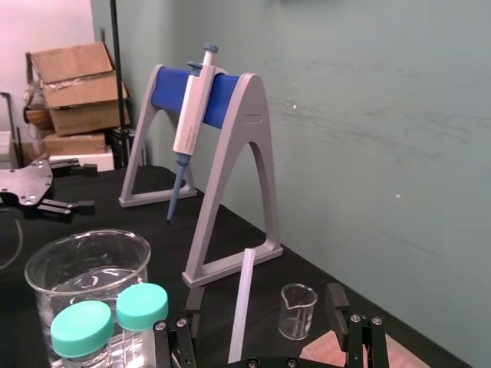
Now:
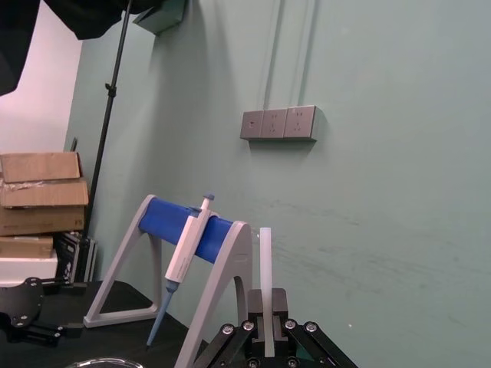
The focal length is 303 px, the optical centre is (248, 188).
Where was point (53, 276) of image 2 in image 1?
[111, 168]
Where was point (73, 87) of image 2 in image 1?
out of view
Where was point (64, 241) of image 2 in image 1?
[114, 136]
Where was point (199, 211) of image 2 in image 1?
[200, 67]
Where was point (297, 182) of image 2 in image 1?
[338, 32]
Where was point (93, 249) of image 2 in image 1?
hidden
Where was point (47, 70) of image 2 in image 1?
out of view
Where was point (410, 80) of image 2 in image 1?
out of view
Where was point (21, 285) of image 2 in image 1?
[28, 168]
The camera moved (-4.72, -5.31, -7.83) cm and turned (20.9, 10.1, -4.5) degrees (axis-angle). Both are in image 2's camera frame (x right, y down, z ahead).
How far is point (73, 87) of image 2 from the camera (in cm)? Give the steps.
Match in image 1: out of view, so can't triangulate
Estimated depth: about 239.3 cm
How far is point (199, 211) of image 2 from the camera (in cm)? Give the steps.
Match in image 1: (200, 67)
Lens distortion: small
With the camera's turn undone = (200, 67) rotated by (-20.9, -10.1, 4.5) degrees = (154, 176)
Shift in x = 154 - 199 = -45 px
Pixels from centre = 154 - 248 = -94 px
Depth = (focal length * move right - pixels from centre * move ahead) / shift = (303 * (-4.72) - (-94) * (-7.83)) / (-45) = (-1430.16 - 736.02) / (-45) = -2166.18 / (-45) = 48.1 cm
